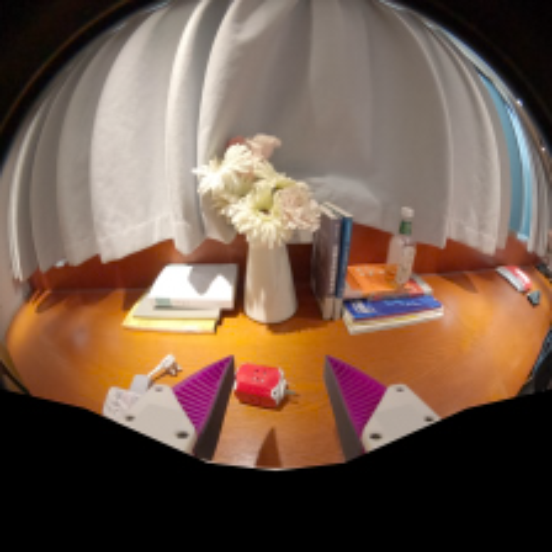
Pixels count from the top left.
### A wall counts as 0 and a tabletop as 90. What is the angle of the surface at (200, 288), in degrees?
81

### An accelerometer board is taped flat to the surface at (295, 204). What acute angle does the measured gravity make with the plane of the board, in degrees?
40

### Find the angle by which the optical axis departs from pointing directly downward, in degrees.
61

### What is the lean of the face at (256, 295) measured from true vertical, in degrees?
14

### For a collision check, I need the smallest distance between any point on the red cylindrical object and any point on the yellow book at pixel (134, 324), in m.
0.160

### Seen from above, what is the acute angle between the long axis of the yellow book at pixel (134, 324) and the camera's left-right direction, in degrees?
1

